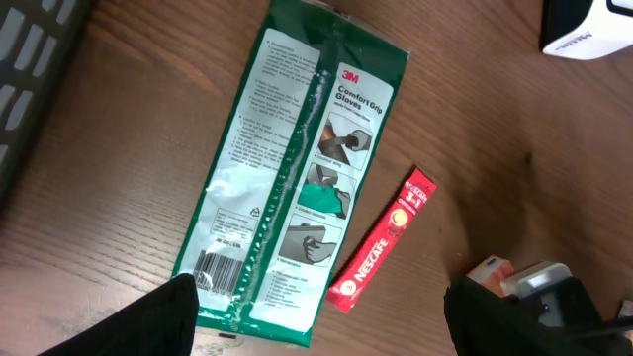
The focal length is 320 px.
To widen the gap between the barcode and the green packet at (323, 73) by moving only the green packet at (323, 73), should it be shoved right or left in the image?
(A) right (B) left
(A) right
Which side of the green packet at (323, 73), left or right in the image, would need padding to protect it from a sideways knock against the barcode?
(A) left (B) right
(A) left
